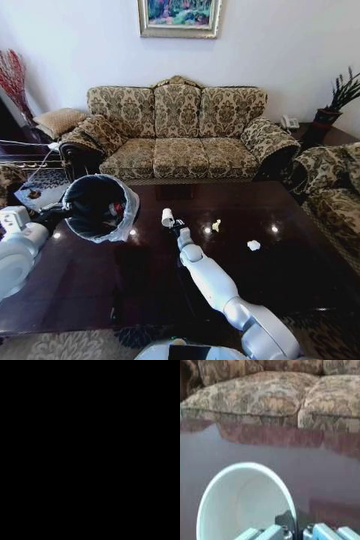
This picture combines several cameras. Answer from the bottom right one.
- Which object has the greater depth, pixel x=182, y=378 or pixel x=331, y=404? Reply in plain English.
- Of pixel x=182, y=378 and pixel x=331, y=404, the one farther from the camera is pixel x=182, y=378.
- What's the range from the camera to pixel x=225, y=454? Reply in plain English.
- From the lens, pixel x=225, y=454 is about 19.1 in away.
- distance from camera to pixel x=270, y=391? Reply in plain English.
- Along the camera's viewing axis, pixel x=270, y=391 is 42.6 in out.
